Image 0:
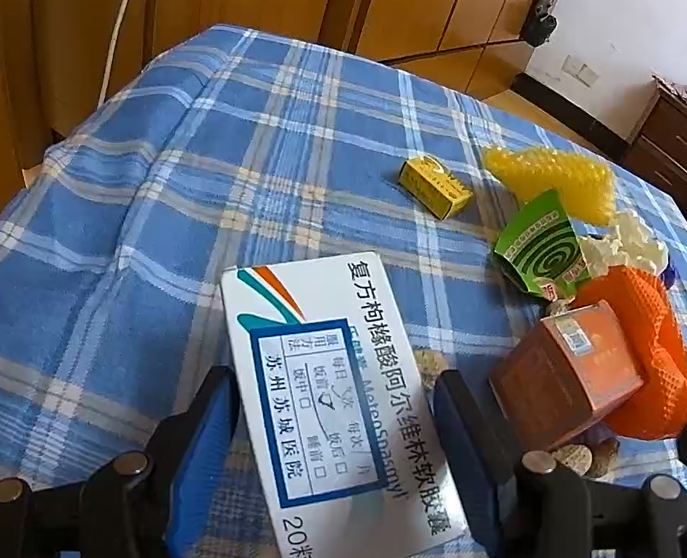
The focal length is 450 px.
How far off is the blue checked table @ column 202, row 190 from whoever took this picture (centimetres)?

22.4 cm

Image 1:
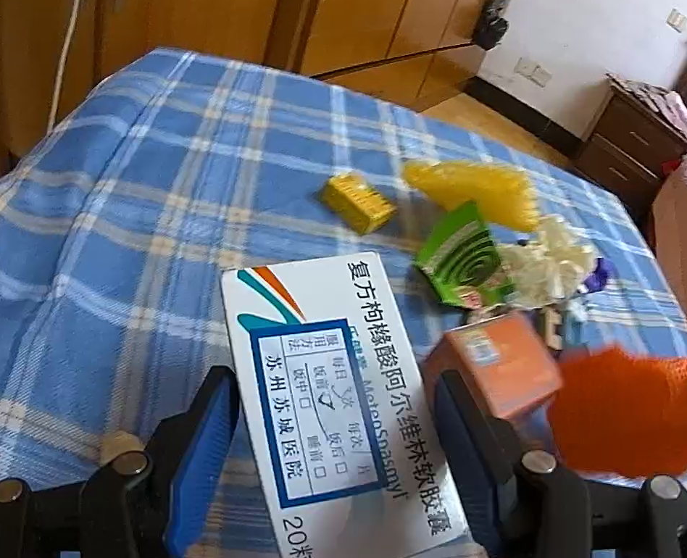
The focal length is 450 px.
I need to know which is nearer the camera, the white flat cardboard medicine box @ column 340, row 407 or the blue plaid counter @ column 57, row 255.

the white flat cardboard medicine box

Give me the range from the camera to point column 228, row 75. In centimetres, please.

37.5 cm

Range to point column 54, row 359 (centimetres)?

15.5 cm

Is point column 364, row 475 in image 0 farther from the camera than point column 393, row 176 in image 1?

nope

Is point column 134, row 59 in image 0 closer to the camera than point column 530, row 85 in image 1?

yep

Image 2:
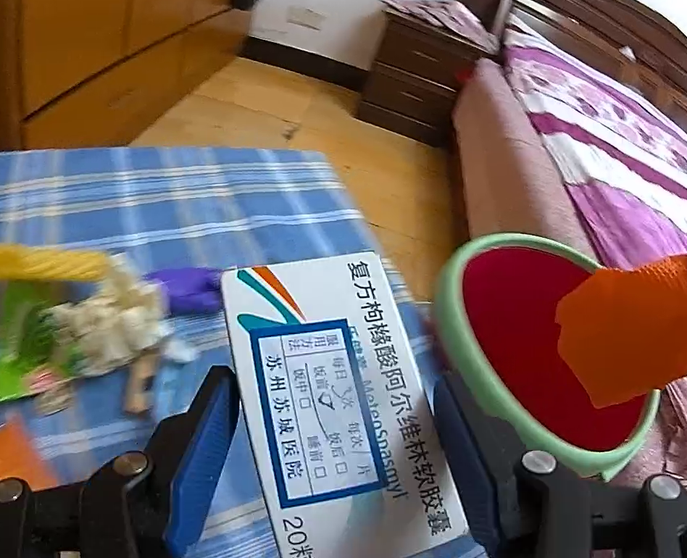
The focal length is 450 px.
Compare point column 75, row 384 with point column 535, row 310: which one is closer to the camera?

point column 75, row 384

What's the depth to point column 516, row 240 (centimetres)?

42.4 cm

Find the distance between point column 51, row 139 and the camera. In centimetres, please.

81.6 cm

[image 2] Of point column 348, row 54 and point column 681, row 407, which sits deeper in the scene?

point column 348, row 54

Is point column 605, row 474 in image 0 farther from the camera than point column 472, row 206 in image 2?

nope

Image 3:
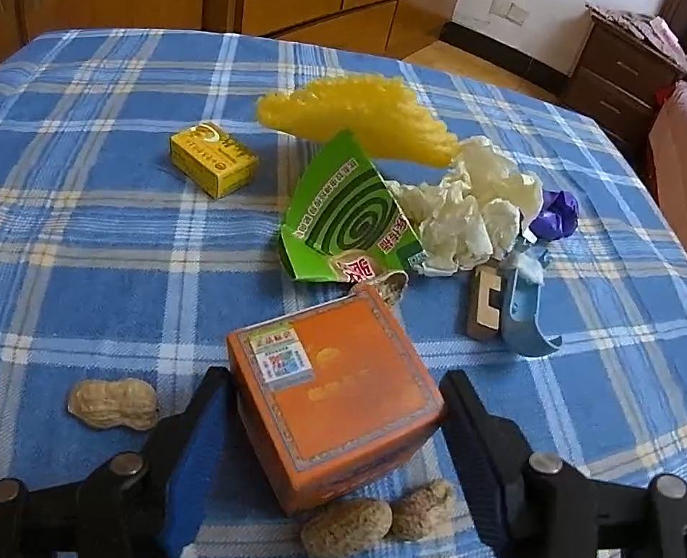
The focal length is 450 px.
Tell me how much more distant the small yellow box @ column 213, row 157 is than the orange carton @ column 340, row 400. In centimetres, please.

9.9 cm

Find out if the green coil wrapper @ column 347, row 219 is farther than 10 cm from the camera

yep

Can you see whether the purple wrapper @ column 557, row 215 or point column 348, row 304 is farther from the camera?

the purple wrapper @ column 557, row 215

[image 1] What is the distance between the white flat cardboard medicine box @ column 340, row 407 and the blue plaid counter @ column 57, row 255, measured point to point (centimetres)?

17.2 cm

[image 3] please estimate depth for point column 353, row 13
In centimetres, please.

108.7 cm

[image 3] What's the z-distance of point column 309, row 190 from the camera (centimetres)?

20.0 cm

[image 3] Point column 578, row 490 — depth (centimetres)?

6.6 cm

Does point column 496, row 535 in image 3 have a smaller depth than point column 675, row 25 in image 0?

yep

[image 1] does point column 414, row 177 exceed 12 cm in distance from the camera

yep

